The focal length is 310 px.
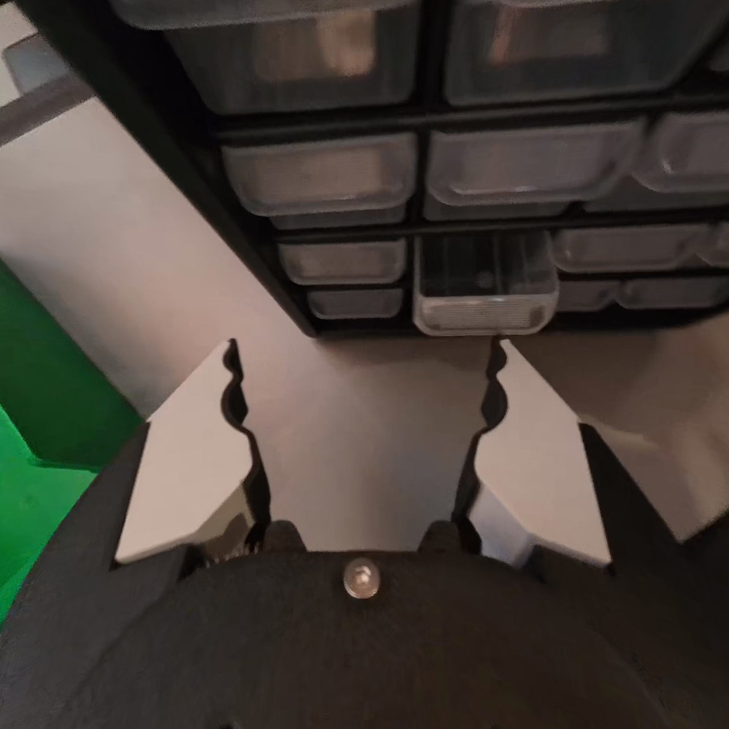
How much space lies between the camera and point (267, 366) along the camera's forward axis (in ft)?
0.77

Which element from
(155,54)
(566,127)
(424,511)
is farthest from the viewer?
(424,511)

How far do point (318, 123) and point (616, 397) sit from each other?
0.802 feet

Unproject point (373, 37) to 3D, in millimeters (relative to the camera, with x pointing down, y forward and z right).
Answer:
(-69, 65, 2)

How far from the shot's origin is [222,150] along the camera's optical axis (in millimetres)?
85

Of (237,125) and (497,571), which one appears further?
(237,125)

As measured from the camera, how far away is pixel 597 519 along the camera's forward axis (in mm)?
61

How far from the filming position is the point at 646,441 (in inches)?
8.08

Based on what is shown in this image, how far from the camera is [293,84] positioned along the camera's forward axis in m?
0.07

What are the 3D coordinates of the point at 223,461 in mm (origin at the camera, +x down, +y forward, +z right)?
(23, 73, -34)

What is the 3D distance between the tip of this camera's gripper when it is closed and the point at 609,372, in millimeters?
186

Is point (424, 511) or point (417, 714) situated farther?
point (424, 511)

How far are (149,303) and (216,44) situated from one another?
0.783 feet

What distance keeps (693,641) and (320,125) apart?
0.408ft

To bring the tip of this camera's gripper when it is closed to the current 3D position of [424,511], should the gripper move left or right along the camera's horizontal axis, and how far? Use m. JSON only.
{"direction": "right", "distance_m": 0.040}

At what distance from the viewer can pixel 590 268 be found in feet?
0.45

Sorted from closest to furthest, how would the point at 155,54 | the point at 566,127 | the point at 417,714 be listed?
1. the point at 417,714
2. the point at 155,54
3. the point at 566,127

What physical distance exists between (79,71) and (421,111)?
71mm

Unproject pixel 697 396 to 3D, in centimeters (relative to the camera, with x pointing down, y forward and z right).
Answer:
(2.2, 20.8, 22.7)

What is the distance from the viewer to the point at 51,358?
7.76 inches

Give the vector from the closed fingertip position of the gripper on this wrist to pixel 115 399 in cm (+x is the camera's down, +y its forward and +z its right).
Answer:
(4.1, 7.1, -18.1)

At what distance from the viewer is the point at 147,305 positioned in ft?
0.82

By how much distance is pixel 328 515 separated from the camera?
8.22 inches

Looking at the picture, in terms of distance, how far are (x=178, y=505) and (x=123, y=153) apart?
36.6 centimetres

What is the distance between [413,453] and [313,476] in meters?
0.07

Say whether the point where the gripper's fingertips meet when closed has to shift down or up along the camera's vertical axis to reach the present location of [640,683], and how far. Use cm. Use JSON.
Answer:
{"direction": "down", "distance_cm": 5.8}
